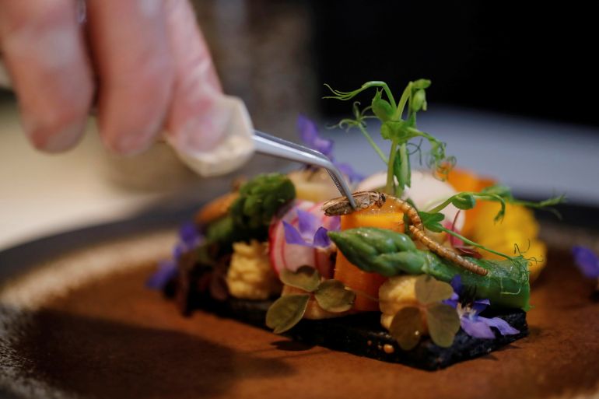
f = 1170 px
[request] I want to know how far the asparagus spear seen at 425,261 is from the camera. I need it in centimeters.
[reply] Approx. 26.5cm.
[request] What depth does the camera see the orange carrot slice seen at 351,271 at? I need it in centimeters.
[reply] Approx. 27.5cm.
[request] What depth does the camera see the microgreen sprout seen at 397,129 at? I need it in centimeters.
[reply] Approx. 27.2cm.
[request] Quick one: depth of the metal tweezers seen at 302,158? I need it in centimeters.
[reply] Approx. 26.0cm.
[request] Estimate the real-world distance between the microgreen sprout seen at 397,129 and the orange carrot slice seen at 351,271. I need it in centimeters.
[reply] Approx. 3.5cm.
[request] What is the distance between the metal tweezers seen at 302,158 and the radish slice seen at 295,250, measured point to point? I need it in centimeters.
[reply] Approx. 3.7cm.
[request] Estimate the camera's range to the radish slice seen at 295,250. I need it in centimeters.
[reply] Approx. 29.0cm.
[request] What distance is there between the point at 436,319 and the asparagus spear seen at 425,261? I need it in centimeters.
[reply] Approx. 1.4cm.
